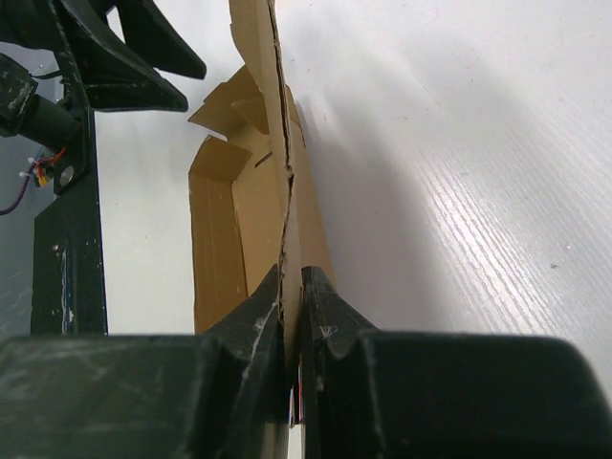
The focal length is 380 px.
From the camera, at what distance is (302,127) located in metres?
0.345

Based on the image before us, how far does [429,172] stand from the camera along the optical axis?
27.2 cm

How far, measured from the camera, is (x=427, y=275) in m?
0.250

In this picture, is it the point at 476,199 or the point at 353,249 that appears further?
the point at 353,249

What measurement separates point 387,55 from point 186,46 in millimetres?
185

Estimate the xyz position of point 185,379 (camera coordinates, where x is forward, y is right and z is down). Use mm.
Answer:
(31, -10, 13)

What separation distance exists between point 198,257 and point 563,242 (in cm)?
24.7

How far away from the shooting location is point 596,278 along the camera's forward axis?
20.5 centimetres

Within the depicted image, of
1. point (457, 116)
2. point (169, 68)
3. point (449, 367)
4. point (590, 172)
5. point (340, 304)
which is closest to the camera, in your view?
point (449, 367)

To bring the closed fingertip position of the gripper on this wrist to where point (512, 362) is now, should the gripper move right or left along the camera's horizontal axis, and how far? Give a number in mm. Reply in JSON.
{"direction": "right", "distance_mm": 21}

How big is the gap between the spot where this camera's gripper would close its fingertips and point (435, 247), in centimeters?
13.9

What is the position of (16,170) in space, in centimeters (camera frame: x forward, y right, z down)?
(62.7, -48.4, -9.4)

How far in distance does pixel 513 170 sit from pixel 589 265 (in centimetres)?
7.2

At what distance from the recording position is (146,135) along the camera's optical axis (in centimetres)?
46.9

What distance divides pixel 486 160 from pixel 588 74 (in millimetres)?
81

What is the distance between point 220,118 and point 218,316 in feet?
0.592

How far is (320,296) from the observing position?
10.4 centimetres

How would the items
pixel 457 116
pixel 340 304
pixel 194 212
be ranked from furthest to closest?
1. pixel 194 212
2. pixel 457 116
3. pixel 340 304

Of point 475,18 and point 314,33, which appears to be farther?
point 314,33

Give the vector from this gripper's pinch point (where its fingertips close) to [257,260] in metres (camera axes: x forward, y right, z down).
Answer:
(0.166, -0.036, 0.010)

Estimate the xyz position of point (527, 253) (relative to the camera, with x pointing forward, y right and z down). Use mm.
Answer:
(226, 136, 17)

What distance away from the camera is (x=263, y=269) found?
309 millimetres

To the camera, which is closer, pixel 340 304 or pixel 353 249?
pixel 340 304

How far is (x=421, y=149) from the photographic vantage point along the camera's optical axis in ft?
0.922

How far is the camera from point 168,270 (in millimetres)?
372

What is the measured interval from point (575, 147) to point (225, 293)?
0.259m

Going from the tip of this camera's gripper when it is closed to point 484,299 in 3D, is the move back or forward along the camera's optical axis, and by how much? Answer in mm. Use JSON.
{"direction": "forward", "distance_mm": 80}
